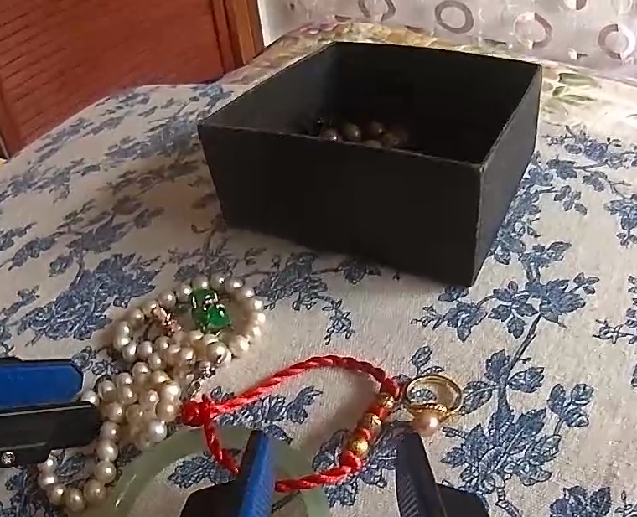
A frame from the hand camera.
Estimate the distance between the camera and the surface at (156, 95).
44.6 cm
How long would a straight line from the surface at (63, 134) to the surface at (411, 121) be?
31.2 cm
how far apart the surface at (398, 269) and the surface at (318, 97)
13.1 cm
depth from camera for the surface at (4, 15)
75.3 cm
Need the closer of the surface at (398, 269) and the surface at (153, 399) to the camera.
the surface at (153, 399)
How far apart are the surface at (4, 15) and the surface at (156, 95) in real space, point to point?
61.5 cm
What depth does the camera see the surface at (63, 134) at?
41.8 cm
